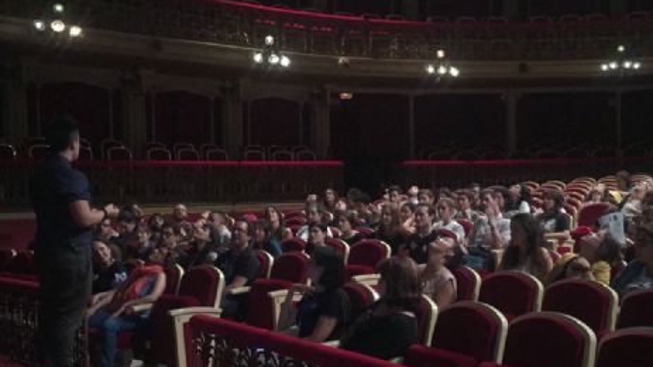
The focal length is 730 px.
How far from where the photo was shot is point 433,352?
2862 millimetres

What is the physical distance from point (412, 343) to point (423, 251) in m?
2.83

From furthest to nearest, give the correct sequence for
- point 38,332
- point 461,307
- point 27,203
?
point 27,203
point 38,332
point 461,307

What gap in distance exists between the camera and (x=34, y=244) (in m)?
3.32

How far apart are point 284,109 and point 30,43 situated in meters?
6.13

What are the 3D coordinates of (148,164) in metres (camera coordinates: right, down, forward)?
(-2.55, -0.27, 10.59)

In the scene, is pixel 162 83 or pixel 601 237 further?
pixel 162 83

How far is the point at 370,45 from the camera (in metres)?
13.8

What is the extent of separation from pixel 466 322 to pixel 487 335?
0.16 m

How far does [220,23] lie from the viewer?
12306mm

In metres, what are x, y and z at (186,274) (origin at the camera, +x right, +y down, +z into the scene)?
(-1.00, 0.65, 5.24)

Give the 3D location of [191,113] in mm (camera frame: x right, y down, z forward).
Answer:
(-2687, -1384, 14640)

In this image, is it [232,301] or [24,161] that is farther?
[24,161]

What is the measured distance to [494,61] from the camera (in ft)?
48.0

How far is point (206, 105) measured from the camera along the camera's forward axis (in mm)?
14832

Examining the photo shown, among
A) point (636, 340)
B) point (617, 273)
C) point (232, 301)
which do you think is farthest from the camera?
point (232, 301)

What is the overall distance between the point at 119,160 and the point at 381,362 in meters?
9.70

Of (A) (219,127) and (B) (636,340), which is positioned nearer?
(B) (636,340)

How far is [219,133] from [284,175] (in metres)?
3.30

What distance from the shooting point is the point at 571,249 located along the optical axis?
20.9 feet

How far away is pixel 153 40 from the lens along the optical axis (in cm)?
1161

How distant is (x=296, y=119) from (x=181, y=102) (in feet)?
8.56

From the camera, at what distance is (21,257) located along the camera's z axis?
651 centimetres
